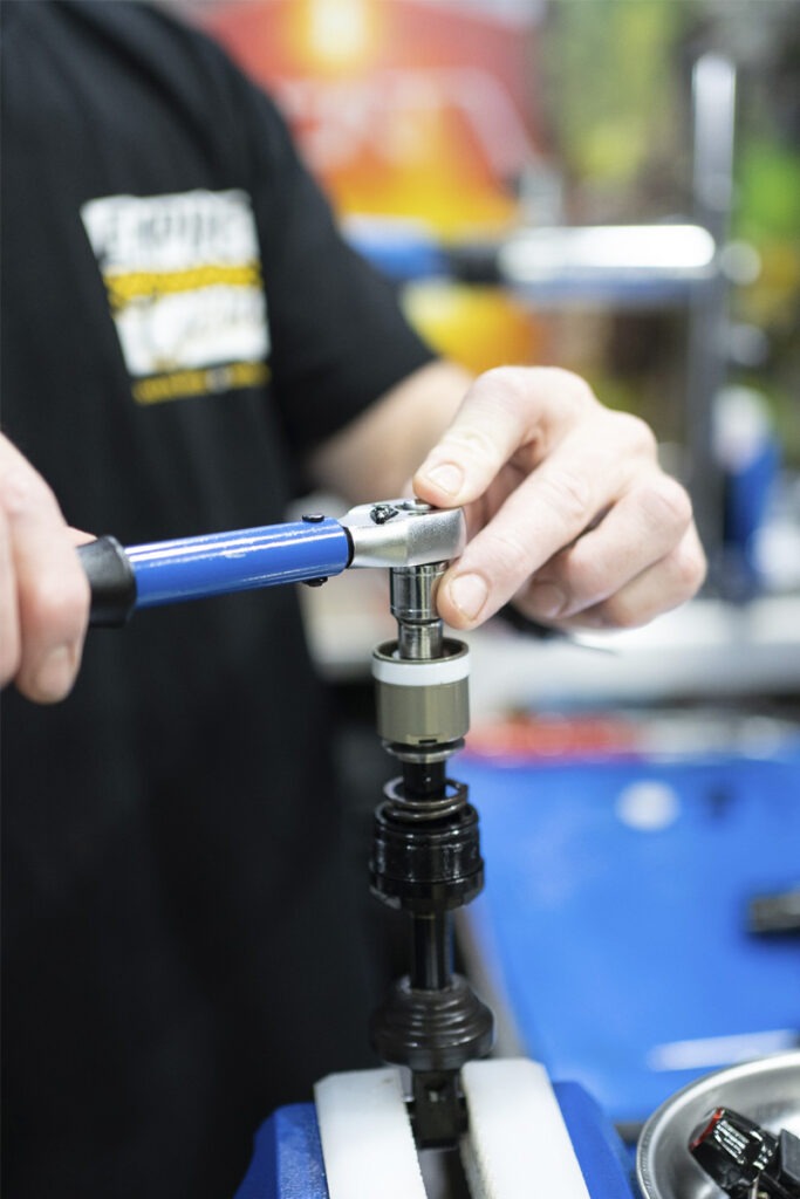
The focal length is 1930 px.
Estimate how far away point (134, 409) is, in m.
1.07
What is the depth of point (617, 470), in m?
0.91
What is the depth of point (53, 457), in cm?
103.5
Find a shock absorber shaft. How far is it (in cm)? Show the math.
Position in the image: (429, 855)
Opposite edges: (418, 567), (438, 1143)
Span in pixels = sqrt((438 - 418)**2 + (1143 - 567)**2) = 576 px
True span ~ 22.6 cm
Distance = focal length * true span / span in pixels = 1930 * 22.6 / 576 = 75.7 cm
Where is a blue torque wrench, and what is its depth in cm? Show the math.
Position in the image: (265, 554)
Opposite edges: (93, 583), (463, 526)
Span in pixels = sqrt((463 - 93)**2 + (583 - 526)**2) = 374 px
True span ~ 13.7 cm
Distance = focal length * true span / span in pixels = 1930 * 13.7 / 374 = 70.7 cm
